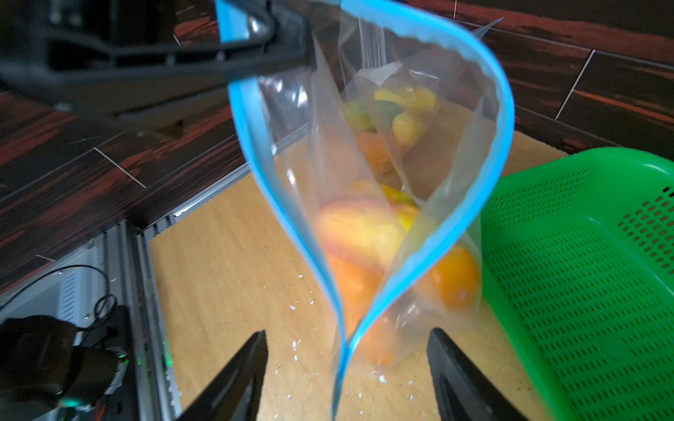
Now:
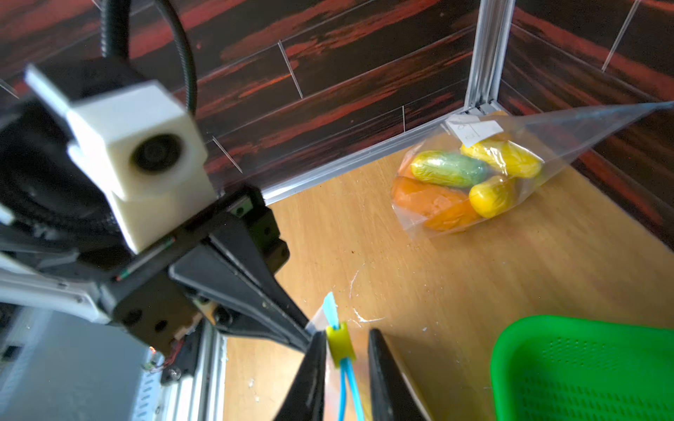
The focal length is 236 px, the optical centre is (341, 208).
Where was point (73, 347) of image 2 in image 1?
out of view
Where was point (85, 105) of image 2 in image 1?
moved
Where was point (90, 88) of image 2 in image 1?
moved
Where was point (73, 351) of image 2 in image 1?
out of view
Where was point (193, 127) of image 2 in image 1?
moved
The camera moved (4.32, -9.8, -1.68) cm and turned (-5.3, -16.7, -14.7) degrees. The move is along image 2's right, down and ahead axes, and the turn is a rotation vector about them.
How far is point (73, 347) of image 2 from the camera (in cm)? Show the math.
In image 1: out of view, so can't triangulate
Depth by eye: about 52.0 cm
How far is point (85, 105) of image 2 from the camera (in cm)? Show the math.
In image 1: it moved, so can't triangulate
Depth by eye: about 7.8 cm
